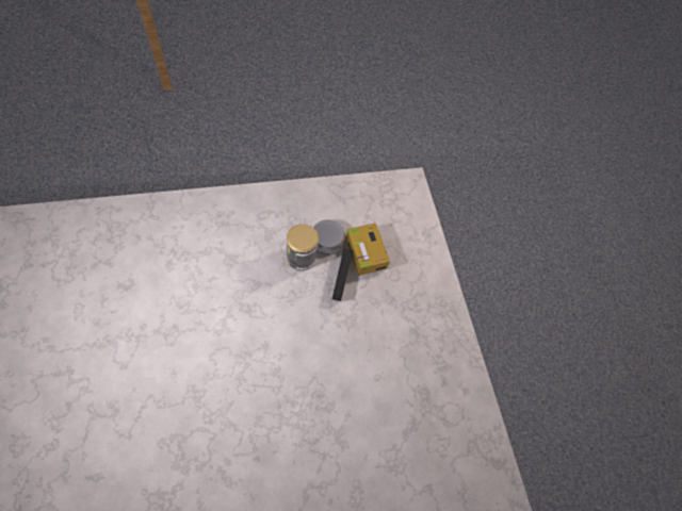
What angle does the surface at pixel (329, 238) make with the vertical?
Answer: approximately 90 degrees
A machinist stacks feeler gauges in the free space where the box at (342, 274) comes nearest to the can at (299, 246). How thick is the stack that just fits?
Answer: approximately 0.061 meters
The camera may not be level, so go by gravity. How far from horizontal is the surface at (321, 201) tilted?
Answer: approximately 0 degrees
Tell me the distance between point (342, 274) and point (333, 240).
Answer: approximately 0.096 meters
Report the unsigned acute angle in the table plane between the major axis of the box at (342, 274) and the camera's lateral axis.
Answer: approximately 78 degrees
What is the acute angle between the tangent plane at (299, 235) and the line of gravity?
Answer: approximately 90 degrees
